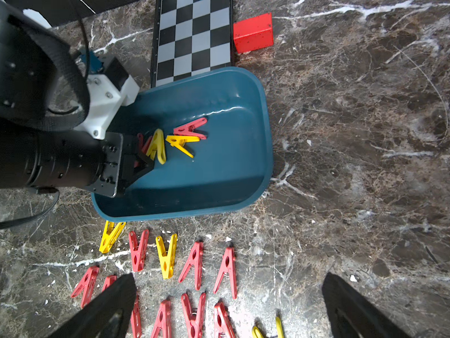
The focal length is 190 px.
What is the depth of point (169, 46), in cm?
32.3
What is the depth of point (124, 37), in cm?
40.6
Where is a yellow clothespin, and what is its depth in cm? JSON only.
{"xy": [166, 256], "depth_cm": 26.8}
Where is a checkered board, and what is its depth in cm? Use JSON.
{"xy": [192, 49], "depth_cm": 30.7}
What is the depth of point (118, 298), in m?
0.080
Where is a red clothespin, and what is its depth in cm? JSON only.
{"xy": [194, 261], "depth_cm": 25.5}
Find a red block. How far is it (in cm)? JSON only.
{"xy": [252, 31], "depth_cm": 28.3}
